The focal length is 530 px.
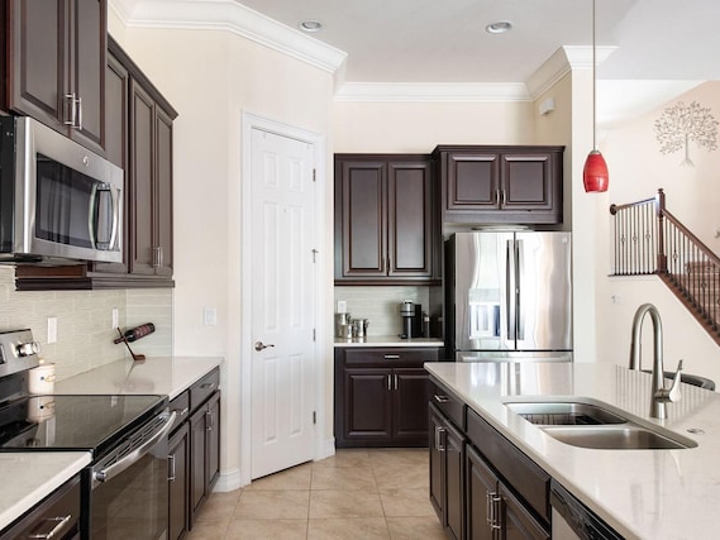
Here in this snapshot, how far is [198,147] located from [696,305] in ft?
19.2

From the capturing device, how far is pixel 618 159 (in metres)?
8.46

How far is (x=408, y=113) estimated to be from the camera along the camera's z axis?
16.7ft

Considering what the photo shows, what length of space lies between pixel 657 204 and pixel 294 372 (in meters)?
5.78

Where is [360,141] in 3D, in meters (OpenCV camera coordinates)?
(0.00, -1.23, 5.05)

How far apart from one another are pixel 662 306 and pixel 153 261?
6178 mm

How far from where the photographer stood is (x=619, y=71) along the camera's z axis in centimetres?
480

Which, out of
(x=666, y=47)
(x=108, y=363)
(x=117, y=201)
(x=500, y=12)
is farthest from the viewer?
(x=666, y=47)

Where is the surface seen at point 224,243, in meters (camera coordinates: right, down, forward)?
(-0.90, -0.18, 3.51)

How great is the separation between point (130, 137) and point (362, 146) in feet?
8.88

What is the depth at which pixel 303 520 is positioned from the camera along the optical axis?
10.2 feet

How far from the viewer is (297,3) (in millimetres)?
3476

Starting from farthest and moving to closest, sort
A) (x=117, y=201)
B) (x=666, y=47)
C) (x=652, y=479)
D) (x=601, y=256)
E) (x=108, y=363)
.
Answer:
1. (x=601, y=256)
2. (x=666, y=47)
3. (x=108, y=363)
4. (x=117, y=201)
5. (x=652, y=479)

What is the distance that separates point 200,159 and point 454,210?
2144 millimetres

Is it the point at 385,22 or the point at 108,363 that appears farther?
the point at 385,22

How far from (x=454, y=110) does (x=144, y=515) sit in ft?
14.1

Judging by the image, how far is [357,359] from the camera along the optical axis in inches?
173

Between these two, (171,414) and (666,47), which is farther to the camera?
(666,47)

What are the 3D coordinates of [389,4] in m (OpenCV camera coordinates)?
(0.19, -1.78, 3.54)

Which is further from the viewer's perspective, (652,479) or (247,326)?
(247,326)

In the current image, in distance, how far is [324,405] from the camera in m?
4.14

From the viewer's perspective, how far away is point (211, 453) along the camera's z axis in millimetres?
3201

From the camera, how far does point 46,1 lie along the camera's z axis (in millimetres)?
1707
